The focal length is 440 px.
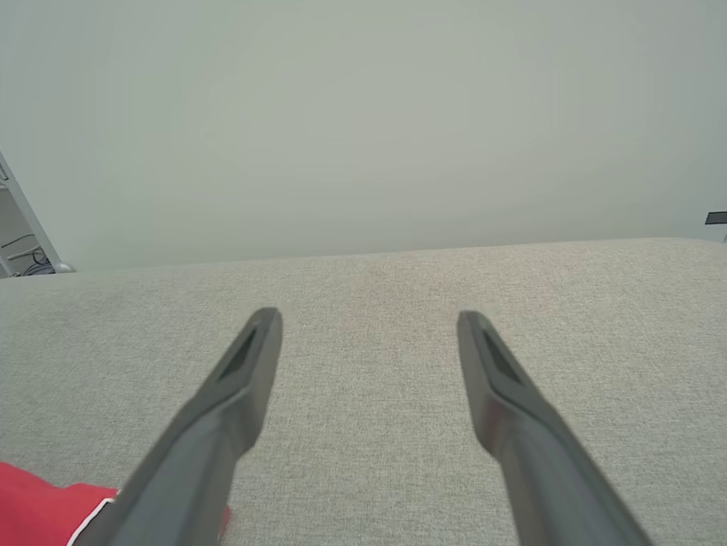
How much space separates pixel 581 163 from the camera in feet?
2.077

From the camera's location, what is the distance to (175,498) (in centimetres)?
6.2

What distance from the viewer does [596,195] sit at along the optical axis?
657mm

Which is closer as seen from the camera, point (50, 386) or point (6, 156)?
point (50, 386)

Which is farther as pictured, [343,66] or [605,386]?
[343,66]

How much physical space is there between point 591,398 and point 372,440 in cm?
14.9

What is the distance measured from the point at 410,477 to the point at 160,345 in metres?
0.253

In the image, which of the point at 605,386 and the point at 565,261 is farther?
the point at 565,261

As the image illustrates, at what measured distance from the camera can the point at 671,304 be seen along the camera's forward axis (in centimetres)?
37.7

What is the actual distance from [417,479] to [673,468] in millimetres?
146

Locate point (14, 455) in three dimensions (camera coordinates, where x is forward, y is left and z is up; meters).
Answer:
(0.305, 0.251, -0.132)

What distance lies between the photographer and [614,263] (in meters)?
0.440

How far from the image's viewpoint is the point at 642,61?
554mm

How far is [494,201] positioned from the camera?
681 mm

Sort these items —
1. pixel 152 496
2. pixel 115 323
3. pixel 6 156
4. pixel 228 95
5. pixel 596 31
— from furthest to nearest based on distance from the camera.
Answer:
pixel 6 156 → pixel 228 95 → pixel 596 31 → pixel 115 323 → pixel 152 496

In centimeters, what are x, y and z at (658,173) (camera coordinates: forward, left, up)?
(62.8, -41.6, 14.0)

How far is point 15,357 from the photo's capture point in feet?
1.322

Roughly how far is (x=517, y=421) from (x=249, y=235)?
737mm

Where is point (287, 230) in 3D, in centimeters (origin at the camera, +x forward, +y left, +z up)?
(75.5, 12.9, 7.3)

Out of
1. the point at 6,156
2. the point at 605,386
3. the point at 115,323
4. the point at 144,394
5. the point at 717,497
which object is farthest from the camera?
the point at 6,156

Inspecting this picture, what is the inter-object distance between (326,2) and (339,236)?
338mm

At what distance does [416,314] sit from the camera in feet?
1.279

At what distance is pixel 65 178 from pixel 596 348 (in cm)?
84.6
